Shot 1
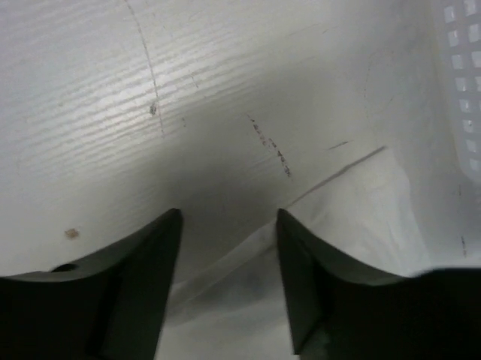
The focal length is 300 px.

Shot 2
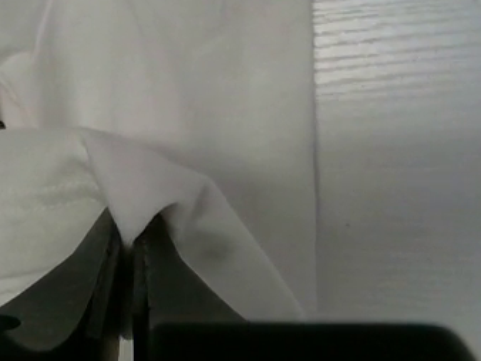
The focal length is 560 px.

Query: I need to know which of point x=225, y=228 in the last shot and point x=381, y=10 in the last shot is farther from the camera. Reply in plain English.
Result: Looks like point x=381, y=10 in the last shot.
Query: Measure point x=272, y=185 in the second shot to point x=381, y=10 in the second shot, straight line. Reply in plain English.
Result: About 7.2 centimeters.
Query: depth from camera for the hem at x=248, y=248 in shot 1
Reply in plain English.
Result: Around 16.0 centimeters.
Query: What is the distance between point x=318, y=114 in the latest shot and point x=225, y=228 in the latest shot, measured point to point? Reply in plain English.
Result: It comes to 6.1 centimeters.
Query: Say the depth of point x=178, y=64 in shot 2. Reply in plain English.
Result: Approximately 19.6 centimeters.
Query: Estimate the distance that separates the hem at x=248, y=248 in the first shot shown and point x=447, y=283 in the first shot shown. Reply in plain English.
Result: Estimated: 13.0 centimeters.
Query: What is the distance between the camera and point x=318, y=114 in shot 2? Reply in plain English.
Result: I'd say 20.8 centimeters.
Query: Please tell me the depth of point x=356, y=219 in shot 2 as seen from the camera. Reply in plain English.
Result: Looks like 21.1 centimeters.
